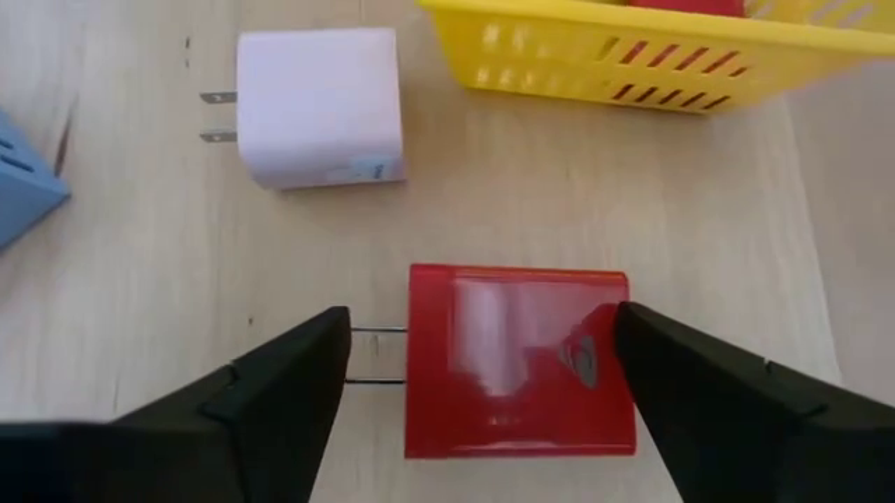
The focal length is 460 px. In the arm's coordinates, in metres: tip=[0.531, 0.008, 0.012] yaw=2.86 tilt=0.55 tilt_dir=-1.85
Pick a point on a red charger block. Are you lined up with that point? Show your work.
Red charger block: pixel (515, 361)
Where the gripper would land: (489, 325)
Error right in the image ≈ 0.005 m
Error up in the image ≈ -0.008 m
Image right, in the arm's axes = (cos(yaw), sin(yaw)) = (cos(2.86), sin(2.86)) = (-0.961, 0.278)
Image up, in the arm's axes = (-sin(yaw), cos(yaw)) = (-0.278, -0.961)
Move = error right * image right + error up * image up = 0.005 * (-0.961, 0.278) + (-0.008) * (-0.278, -0.961) = (-0.003, 0.009) m
New position = tip + move = (0.531, 0.008) + (-0.003, 0.009) = (0.528, 0.017) m
Length of the move = sqrt((-0.003)^2 + 0.009^2) = 0.009 m
Lined up (within 0.02 m)? 0.009 < 0.02, so yes
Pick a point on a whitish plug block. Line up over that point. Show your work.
Whitish plug block: pixel (319, 109)
Where the gripper would land: (489, 325)
Error right in the image ≈ -0.041 m
Error up in the image ≈ 0.053 m
Image right, in the arm's axes = (cos(yaw), sin(yaw)) = (cos(2.86), sin(2.86)) = (-0.961, 0.278)
Image up, in the arm's axes = (-sin(yaw), cos(yaw)) = (-0.278, -0.961)
Move = error right * image right + error up * image up = -0.041 * (-0.961, 0.278) + 0.053 * (-0.278, -0.961) = (0.025, -0.062) m
New position = tip + move = (0.531, 0.008) + (0.025, -0.062) = (0.556, -0.054) m
Length of the move = sqrt(0.025^2 + (-0.062)^2) = 0.067 m
Lined up already (within 0.02 m)? 0.067 >= 0.02, so no
